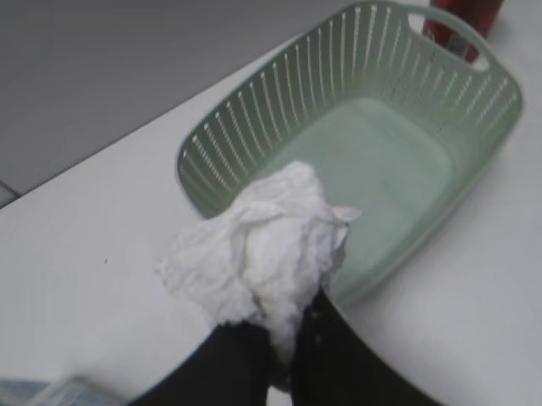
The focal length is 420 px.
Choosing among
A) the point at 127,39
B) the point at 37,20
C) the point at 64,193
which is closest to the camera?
the point at 37,20

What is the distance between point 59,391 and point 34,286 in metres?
0.089

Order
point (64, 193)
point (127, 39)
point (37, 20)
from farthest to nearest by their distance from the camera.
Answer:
point (64, 193)
point (127, 39)
point (37, 20)

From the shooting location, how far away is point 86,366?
313mm

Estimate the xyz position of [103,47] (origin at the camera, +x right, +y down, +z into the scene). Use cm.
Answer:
(-12.7, -11.8, 31.5)

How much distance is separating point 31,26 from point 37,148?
0.359ft

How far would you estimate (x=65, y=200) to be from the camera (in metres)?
0.377

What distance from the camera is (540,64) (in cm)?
39.4

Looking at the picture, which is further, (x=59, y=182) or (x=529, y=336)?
(x=59, y=182)

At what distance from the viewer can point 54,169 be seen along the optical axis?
37.9 centimetres

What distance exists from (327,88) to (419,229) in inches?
5.81

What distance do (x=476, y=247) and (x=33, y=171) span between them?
0.372m

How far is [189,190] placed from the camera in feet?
1.025

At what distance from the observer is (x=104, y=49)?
12.48 inches

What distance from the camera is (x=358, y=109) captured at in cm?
39.5

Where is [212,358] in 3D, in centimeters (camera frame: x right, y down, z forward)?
(-1.1, 2.8, 7.6)

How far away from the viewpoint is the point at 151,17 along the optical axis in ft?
1.052

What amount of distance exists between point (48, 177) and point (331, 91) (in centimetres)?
26.9

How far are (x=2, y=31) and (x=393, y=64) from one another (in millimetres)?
297

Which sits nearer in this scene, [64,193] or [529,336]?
[529,336]

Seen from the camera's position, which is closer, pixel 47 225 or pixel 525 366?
pixel 525 366

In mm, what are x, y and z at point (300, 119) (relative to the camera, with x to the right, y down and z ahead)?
(27, -76, 377)

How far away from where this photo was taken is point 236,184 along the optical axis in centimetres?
36.3
